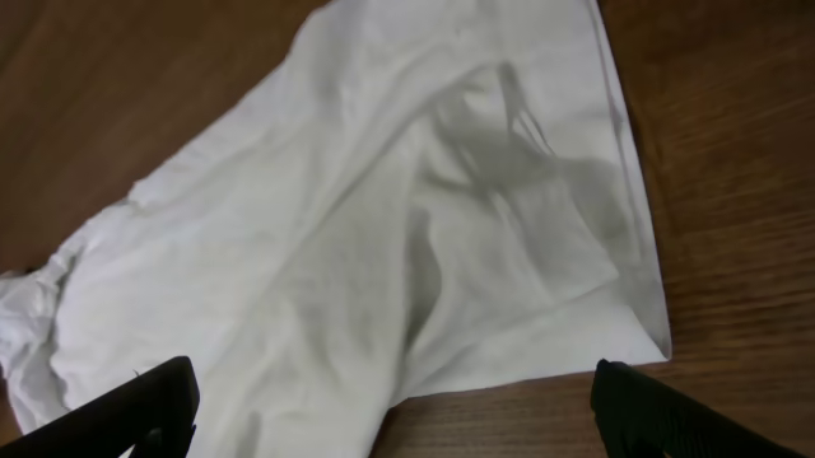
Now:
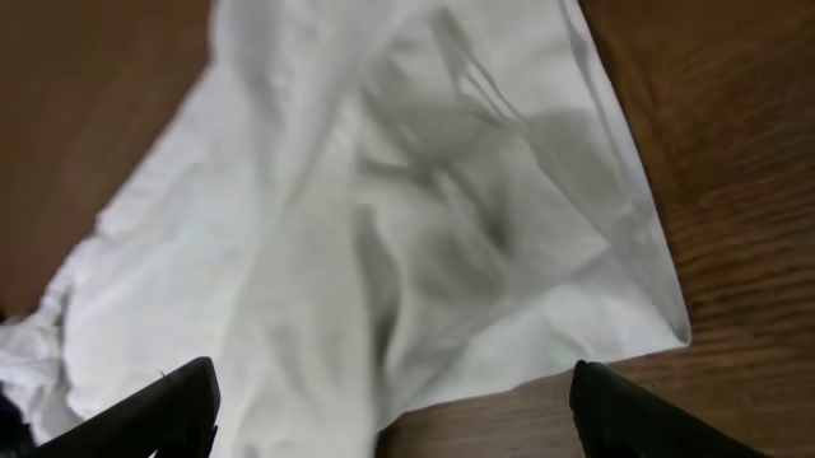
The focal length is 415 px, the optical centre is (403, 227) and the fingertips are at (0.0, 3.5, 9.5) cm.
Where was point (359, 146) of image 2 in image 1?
[423, 160]
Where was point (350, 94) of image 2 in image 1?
[422, 118]
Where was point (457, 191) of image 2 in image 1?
[509, 211]
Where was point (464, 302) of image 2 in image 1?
[496, 302]
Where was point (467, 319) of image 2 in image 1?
[495, 317]
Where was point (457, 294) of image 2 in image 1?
[492, 296]
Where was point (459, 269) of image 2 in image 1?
[498, 275]
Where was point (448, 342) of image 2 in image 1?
[467, 339]
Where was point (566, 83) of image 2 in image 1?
[600, 141]
